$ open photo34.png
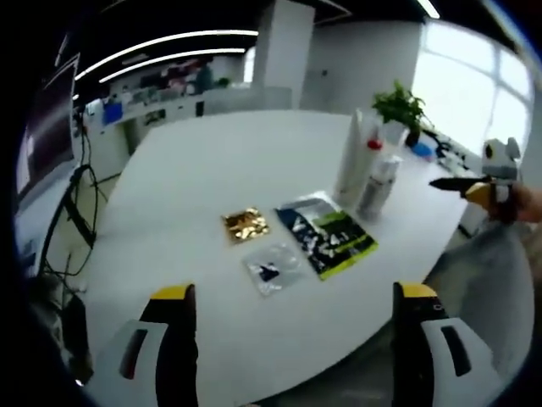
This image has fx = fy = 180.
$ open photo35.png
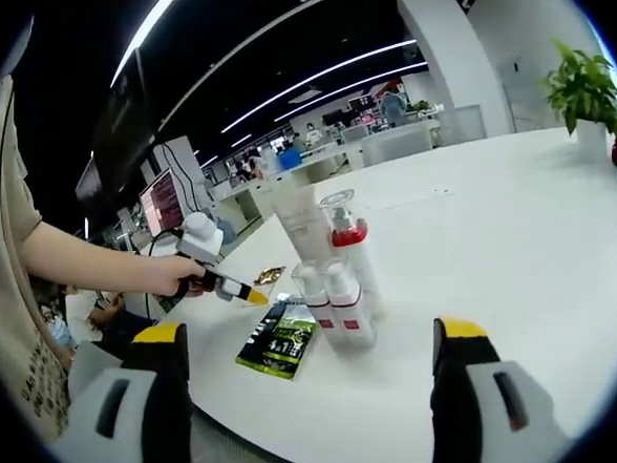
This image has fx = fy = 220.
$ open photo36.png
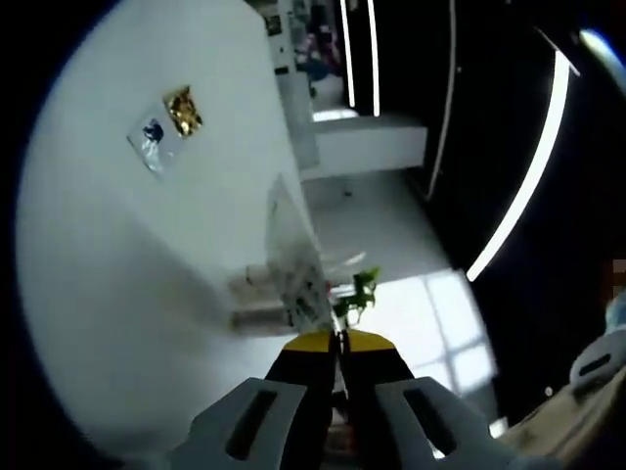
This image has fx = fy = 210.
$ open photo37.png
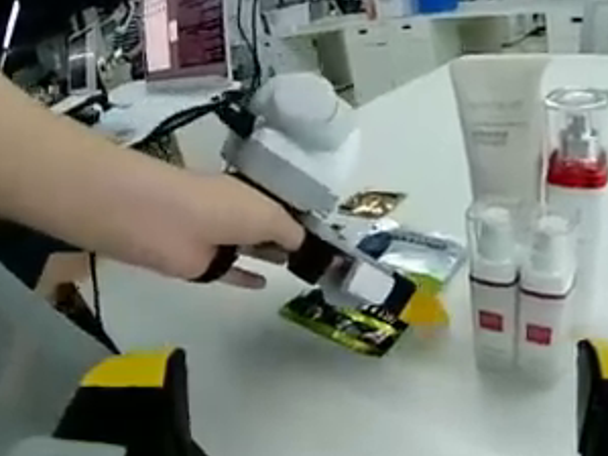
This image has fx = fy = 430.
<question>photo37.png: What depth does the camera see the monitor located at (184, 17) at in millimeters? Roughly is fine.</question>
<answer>709</answer>
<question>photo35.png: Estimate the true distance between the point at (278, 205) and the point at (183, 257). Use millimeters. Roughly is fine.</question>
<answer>180</answer>
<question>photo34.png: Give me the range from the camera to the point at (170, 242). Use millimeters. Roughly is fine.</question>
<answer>227</answer>
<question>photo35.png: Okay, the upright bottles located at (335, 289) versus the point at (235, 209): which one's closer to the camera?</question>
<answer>upright bottles located at (335, 289)</answer>
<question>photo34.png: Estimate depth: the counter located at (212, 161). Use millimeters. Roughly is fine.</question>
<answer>427</answer>
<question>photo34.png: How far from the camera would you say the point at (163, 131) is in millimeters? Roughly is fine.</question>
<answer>643</answer>
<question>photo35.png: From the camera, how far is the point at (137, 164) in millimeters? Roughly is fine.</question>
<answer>525</answer>
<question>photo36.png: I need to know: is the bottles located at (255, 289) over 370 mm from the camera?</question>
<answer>no</answer>
